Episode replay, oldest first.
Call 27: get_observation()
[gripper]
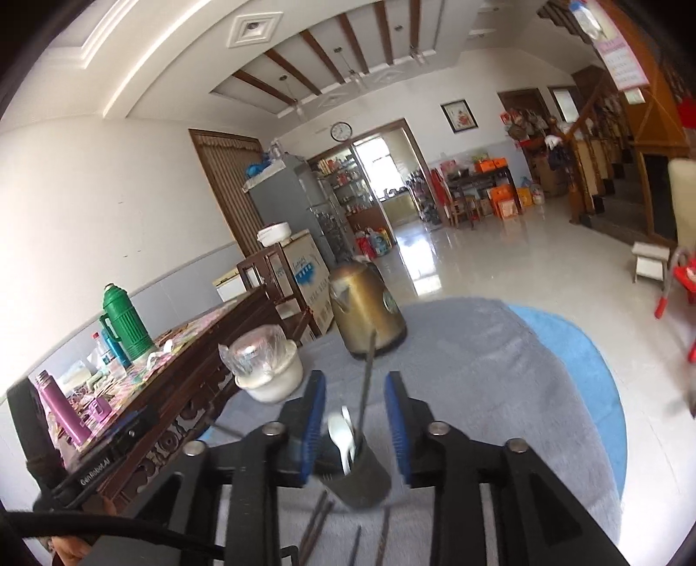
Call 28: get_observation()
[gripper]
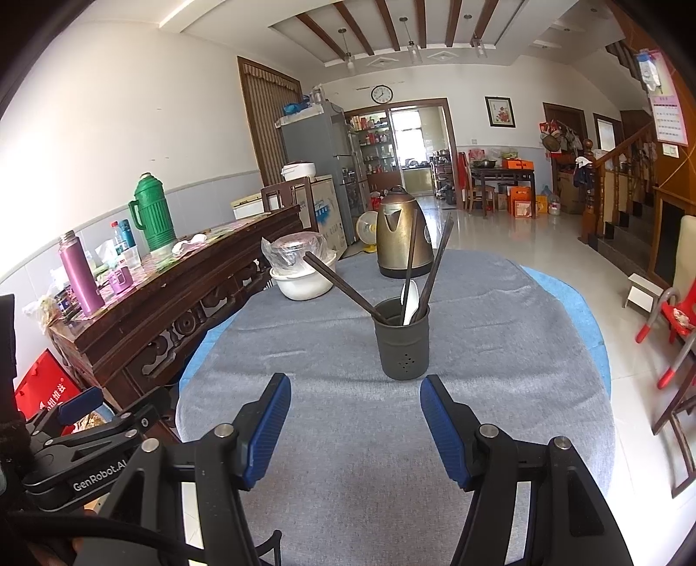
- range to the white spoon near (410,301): 37 cm.
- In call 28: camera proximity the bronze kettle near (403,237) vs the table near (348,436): The table.
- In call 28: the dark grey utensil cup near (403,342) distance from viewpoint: 35 cm.
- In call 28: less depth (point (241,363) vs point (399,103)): Point (241,363).
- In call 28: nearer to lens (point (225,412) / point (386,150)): Point (225,412).
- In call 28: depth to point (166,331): 51 cm.
